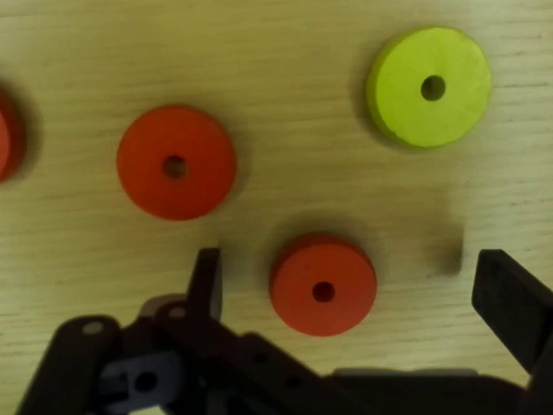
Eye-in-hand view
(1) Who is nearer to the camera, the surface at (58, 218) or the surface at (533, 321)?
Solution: surface at (533, 321)
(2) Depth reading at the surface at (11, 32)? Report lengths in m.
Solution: 0.139
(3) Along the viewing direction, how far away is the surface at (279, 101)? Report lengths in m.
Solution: 0.151
